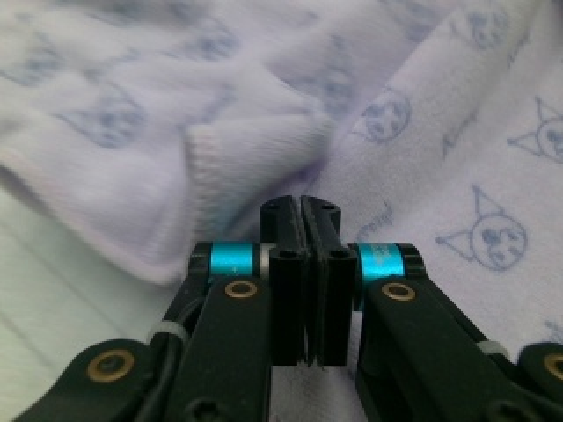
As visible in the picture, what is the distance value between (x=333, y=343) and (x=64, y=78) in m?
0.164

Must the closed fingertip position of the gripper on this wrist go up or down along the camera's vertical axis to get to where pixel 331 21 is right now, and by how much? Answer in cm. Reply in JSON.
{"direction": "up", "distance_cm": 8.8}

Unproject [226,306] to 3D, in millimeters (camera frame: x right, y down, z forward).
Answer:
(-10, 17, 67)

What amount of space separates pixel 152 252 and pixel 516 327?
10.9cm

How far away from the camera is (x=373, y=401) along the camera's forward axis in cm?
7.3

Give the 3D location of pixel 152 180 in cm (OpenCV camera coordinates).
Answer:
(-3.6, -0.9, 10.5)

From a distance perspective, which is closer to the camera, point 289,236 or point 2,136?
point 289,236

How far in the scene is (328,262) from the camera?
7.8 centimetres

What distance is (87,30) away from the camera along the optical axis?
181 mm

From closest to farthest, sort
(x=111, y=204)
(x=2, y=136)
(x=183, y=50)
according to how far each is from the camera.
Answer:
1. (x=111, y=204)
2. (x=2, y=136)
3. (x=183, y=50)

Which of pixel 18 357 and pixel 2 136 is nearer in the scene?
pixel 18 357

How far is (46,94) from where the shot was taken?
0.162 m

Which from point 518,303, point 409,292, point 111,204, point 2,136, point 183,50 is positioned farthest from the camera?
point 183,50

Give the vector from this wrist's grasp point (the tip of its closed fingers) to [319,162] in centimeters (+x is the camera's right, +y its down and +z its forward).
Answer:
(0.9, -2.3, 1.0)

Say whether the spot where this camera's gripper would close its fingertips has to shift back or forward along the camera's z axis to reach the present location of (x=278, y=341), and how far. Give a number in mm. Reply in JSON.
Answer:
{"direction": "back", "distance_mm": 32}

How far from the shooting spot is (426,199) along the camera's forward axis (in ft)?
0.408

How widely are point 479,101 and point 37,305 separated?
173 mm

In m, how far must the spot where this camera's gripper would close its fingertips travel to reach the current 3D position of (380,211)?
0.029

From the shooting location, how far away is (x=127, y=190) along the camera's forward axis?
9.9 centimetres

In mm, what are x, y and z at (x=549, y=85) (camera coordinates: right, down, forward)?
(111, -52, 163)

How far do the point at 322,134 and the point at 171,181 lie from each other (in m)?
0.048

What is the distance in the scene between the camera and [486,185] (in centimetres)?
13.0

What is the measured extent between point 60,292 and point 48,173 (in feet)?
0.129

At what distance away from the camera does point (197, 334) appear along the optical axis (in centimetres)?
6.0

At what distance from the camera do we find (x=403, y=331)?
0.063 meters

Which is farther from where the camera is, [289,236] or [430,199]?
[430,199]

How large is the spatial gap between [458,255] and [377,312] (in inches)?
2.86
